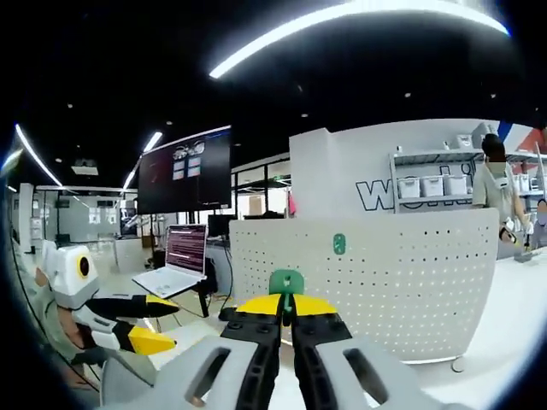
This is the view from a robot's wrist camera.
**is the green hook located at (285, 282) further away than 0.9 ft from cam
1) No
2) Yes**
1

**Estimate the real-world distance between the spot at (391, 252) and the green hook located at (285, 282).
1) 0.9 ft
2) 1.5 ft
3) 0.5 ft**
1

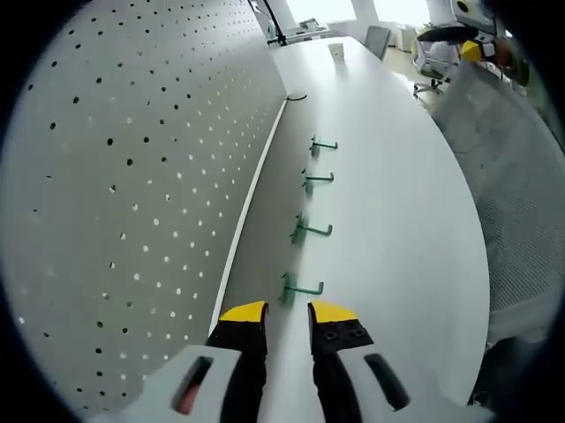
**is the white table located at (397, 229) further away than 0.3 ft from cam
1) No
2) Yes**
2

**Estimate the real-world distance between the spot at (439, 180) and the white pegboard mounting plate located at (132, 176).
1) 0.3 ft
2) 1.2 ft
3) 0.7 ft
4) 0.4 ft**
2

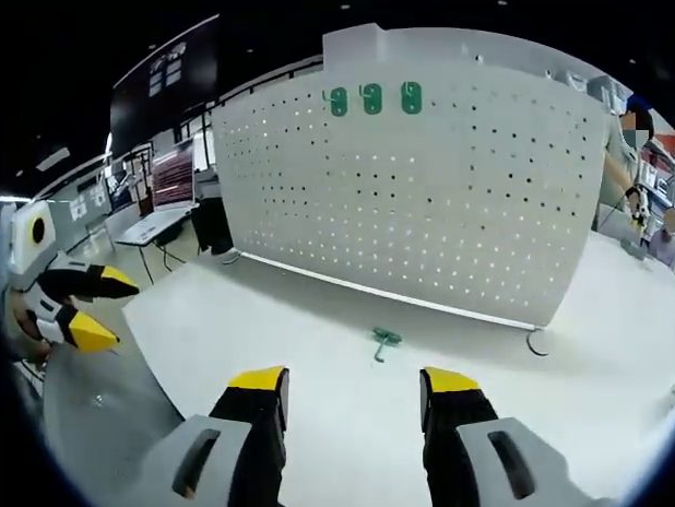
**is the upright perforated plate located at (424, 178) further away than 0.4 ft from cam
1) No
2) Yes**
2

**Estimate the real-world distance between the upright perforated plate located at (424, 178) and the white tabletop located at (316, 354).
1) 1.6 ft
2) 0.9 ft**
2

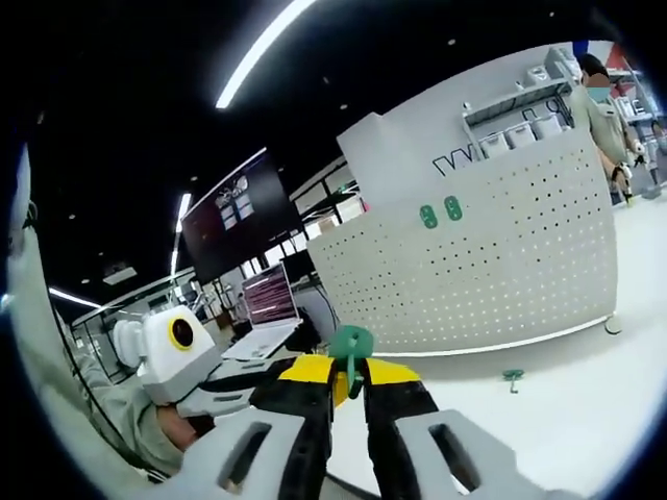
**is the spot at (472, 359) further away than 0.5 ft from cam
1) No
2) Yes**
2

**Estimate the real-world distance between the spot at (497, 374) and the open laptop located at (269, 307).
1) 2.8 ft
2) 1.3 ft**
1

